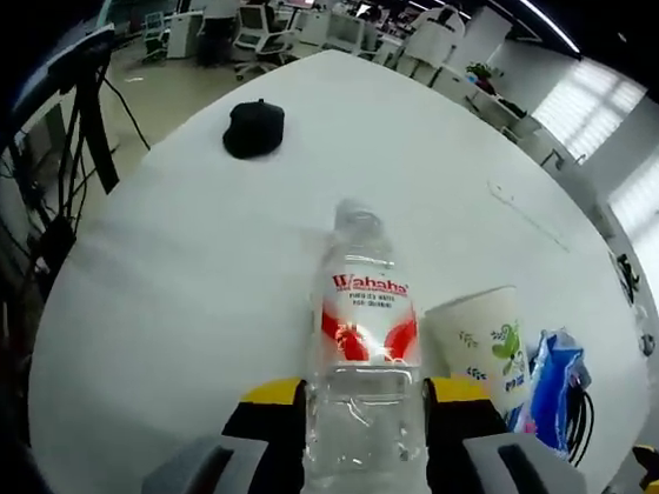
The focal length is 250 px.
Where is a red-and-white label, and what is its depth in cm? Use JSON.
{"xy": [368, 326], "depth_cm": 10.5}
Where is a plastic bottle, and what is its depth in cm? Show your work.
Location: (360, 279)
Edges: (314, 344), (419, 348)
Size in pixels = √((419 - 314)² + (348 - 344)²) = 105 px
Actual size ≈ 4.7 cm
Depth = focal length · actual size / size in pixels = 250 · 4.7 / 105 = 11.2 cm
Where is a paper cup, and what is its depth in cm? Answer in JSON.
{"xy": [476, 332], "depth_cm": 13.5}
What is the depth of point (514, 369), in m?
0.13
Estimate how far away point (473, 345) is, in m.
0.14
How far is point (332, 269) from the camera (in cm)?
12.2
